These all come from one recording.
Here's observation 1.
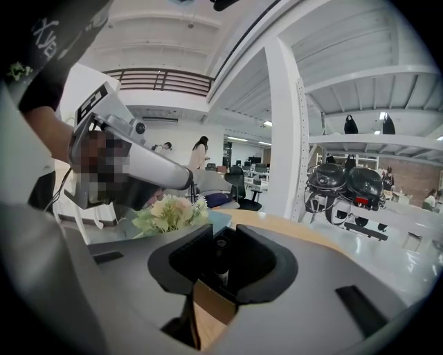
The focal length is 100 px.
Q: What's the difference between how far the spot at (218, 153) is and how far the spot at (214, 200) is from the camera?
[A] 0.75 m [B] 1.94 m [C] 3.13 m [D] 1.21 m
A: C
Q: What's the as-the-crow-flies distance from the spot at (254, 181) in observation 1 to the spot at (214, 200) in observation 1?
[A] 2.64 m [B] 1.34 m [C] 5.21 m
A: B
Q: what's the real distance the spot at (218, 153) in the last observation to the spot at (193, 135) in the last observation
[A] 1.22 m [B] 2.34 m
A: A
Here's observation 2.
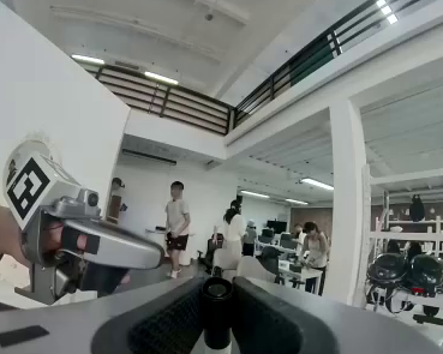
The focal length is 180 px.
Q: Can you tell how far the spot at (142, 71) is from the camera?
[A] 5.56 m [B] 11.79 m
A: A
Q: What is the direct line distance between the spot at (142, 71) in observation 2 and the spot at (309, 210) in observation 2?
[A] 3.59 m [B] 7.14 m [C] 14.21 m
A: B
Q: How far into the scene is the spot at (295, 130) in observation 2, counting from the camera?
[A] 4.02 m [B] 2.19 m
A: B
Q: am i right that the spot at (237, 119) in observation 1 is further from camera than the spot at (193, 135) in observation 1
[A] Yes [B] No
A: B
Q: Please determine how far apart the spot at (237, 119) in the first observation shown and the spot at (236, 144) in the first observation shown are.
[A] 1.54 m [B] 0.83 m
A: A
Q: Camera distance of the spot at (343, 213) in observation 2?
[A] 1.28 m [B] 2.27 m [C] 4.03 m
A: A
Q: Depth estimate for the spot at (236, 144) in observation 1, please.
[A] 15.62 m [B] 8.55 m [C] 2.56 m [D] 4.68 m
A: D
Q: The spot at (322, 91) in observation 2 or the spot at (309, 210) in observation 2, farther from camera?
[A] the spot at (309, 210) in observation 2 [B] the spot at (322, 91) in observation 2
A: A
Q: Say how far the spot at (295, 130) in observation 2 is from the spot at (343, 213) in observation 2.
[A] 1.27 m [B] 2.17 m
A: A
